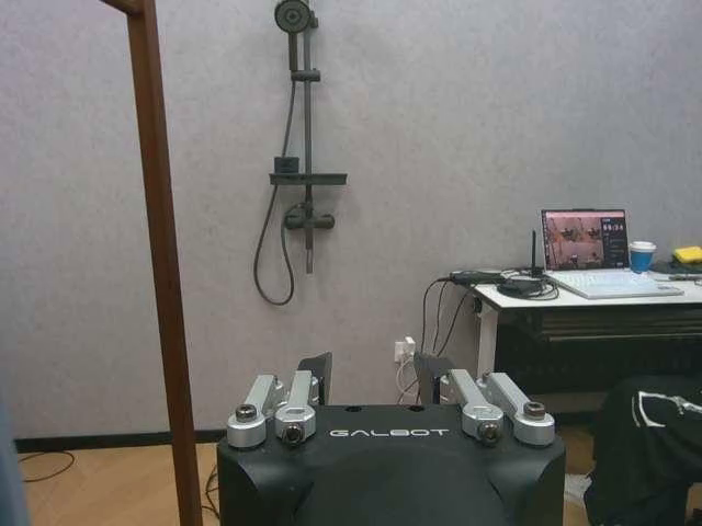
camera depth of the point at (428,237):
5.7 ft
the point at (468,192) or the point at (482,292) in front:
The point at (482,292)
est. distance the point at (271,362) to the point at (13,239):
3.6 ft
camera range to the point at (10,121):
5.0 ft
